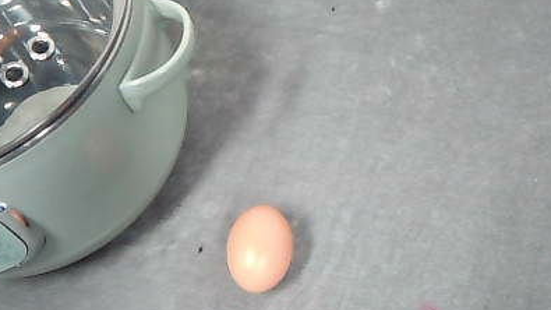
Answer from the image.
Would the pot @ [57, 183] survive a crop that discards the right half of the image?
yes
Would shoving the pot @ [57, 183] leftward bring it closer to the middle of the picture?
no
